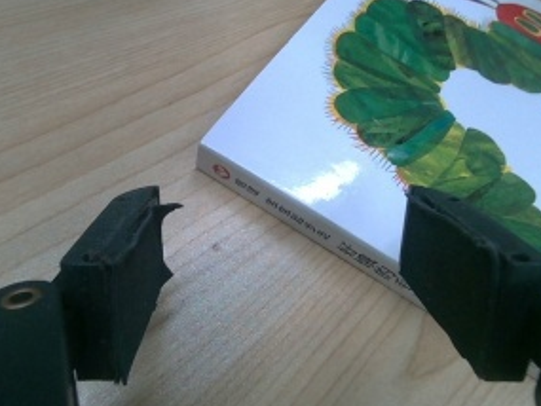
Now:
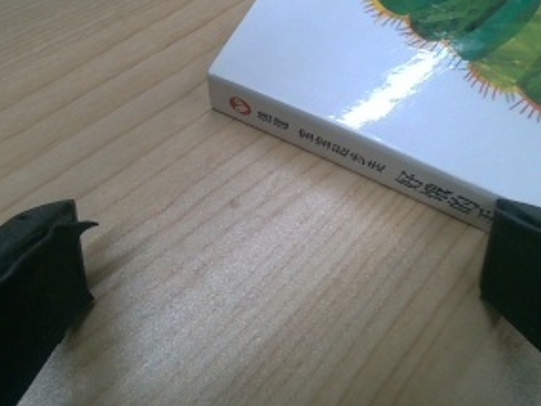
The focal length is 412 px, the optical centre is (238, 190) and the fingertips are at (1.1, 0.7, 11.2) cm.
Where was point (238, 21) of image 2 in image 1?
[230, 102]
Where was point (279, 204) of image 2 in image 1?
[250, 253]
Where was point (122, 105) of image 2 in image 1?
[128, 152]
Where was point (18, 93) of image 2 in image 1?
[36, 130]
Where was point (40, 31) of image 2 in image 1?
[59, 75]
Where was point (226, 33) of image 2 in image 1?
[220, 104]
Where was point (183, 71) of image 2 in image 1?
[181, 128]
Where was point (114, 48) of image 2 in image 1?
[124, 99]
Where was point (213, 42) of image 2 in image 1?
[208, 106]
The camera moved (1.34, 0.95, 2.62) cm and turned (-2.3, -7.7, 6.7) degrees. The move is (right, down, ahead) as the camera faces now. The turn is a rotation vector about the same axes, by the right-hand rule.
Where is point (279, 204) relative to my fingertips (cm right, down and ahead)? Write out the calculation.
Match in image 1: (250, 253)
Lens distortion: small
Without the rotation = (250, 253) rotated by (2.3, 7.7, -6.7) degrees = (312, 232)
Disparity in x = 312 - 279 = 33 px
Pixels from centre = 312 - 238 = 74 px
Depth = (focal length · move right - pixels from centre · move ahead) / disparity = (412 · 1.34 - 74 · 2.62) / 33 = (552.08 - 193.88) / 33 = 358.2 / 33 = 10.9 cm
Right of the camera = (x - centre x) · depth / focal length = (279 - 238) · 10.9 / 412 = 1.1 cm
Down from the camera = (y - centre y) · depth / focal length = (204 - 190) · 10.9 / 412 = 0.4 cm
Offset = (right, down, depth) - fingertips = (1.1, 0.4, 10.9) - (1.1, 0.7, 11.2) = (0.0, -0.3, -0.3) cm
Between the fingers? yes
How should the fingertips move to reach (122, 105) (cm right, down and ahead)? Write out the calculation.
Match in image 1: (128, 152)
Lens distortion: small
Without the rotation = (128, 152) rotated by (2.3, 7.7, -6.7) degrees = (181, 146)
Disparity in x = 181 - 122 = 59 px
Pixels from centre = 181 - 238 = -57 px
Depth = (focal length · move right - pixels from centre · move ahead) / disparity = (412 · 1.34 - (-57) · 2.62) / 59 = (552.08 - (-149.34)) / 59 = 701.42 / 59 = 11.9 cm
Right of the camera = (x - centre x) · depth / focal length = (122 - 238) · 11.9 / 412 = -3.4 cm
Down from the camera = (y - centre y) · depth / focal length = (105 - 190) · 11.9 / 412 = -2.5 cm
Offset = (right, down, depth) - fingertips = (-3.4, -2.5, 11.9) - (1.1, 0.7, 11.2) = (-4.5, -3.2, 0.7) cm
Between the fingers? no
